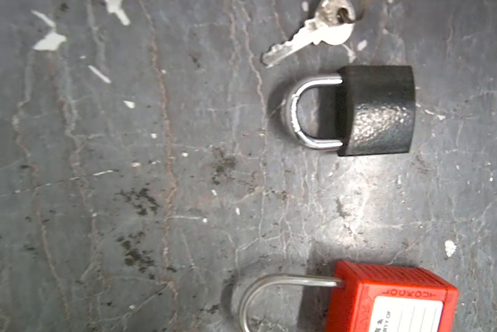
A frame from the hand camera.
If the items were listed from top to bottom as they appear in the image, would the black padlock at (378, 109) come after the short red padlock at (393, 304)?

No.

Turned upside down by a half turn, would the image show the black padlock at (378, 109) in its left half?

Yes.

